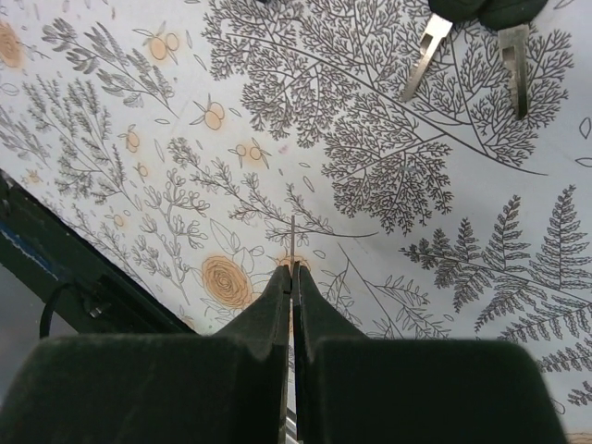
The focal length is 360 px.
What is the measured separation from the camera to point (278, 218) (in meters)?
0.200

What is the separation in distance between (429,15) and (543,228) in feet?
0.307

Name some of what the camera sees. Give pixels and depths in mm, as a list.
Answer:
- thin metal key blade (293, 242): 201 mm

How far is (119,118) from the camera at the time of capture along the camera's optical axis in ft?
0.737

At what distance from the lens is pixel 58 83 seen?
0.778 ft

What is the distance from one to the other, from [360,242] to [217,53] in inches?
4.60

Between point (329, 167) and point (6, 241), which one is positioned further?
point (6, 241)

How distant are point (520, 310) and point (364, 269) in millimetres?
71

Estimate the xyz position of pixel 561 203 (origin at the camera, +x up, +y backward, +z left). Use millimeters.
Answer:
(8, -137, -101)

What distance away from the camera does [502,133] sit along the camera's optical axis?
0.137 meters

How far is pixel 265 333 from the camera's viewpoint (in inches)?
3.15

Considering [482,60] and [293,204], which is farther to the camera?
[293,204]

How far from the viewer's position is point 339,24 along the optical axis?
147 millimetres

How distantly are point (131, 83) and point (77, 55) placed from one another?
4.6 centimetres

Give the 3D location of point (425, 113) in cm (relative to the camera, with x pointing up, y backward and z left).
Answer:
(4.6, -14.6, -5.2)

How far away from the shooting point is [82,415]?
0.030 meters

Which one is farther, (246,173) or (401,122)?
(246,173)

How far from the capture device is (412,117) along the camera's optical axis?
149mm
